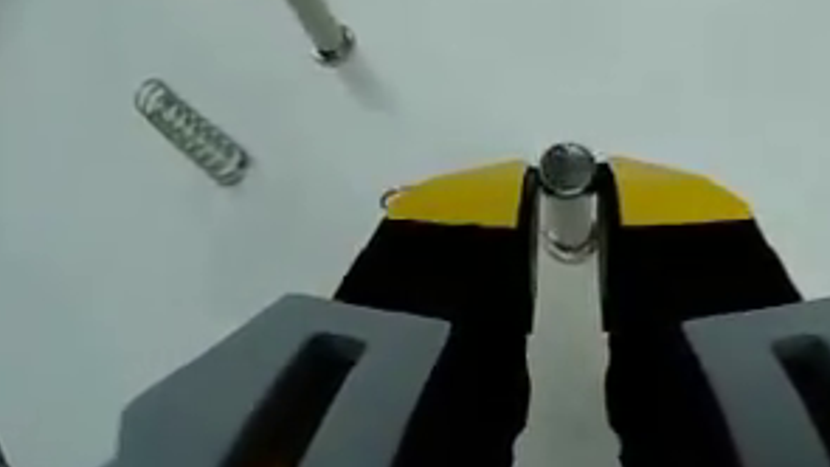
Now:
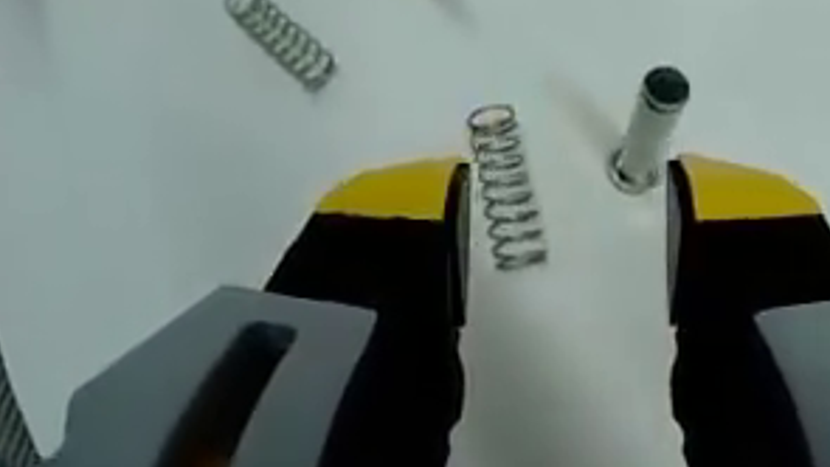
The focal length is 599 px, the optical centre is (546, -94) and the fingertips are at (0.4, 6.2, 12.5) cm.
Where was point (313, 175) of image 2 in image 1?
[239, 274]
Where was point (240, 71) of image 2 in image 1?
[159, 174]
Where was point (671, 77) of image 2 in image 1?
[564, 151]
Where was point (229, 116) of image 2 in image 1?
[154, 221]
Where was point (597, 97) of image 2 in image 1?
[516, 151]
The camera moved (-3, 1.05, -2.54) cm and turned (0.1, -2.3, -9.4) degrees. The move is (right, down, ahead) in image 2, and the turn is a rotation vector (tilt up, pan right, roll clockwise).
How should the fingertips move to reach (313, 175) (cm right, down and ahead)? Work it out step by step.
Match in image 1: (239, 274)
Lens distortion: too large to triangulate
Depth ≈ 16.8 cm
Right of the camera ≈ -7.5 cm
Down from the camera ≈ 8.7 cm
From the fingertips = (right, down, depth) - fingertips = (-7.5, 8.7, 16.8) - (0.4, 6.2, 12.5) = (-7.9, 2.5, 4.3) cm
Would closing now pinch that exact spot? no
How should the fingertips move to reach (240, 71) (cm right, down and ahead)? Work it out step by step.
Match in image 1: (159, 174)
Lens distortion: too large to triangulate
Depth ≈ 19.4 cm
Right of the camera ≈ -11.3 cm
Down from the camera ≈ 6.1 cm
From the fingertips = (right, down, depth) - fingertips = (-11.3, 6.1, 19.4) - (0.4, 6.2, 12.5) = (-11.7, -0.1, 6.9) cm
Would closing now pinch that exact spot? no
